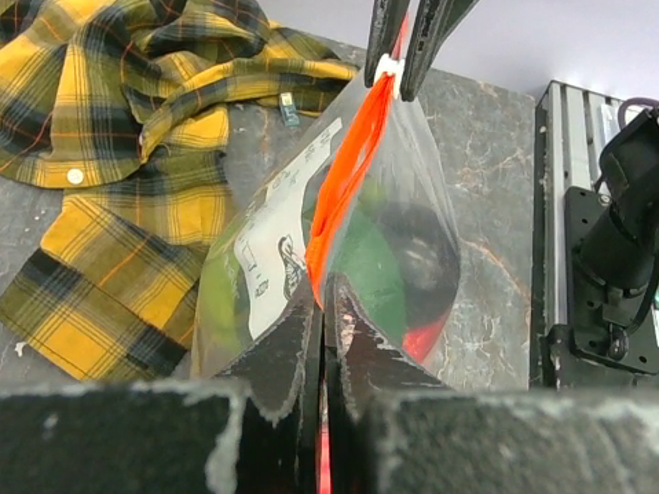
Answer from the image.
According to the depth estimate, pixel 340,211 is 14.2cm from the camera.
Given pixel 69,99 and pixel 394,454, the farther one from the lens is pixel 69,99.
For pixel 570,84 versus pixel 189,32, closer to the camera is pixel 189,32.
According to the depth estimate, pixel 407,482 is 3.2cm from the camera.
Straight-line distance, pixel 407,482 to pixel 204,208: 44.3cm.
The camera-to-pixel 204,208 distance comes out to 45.8cm.
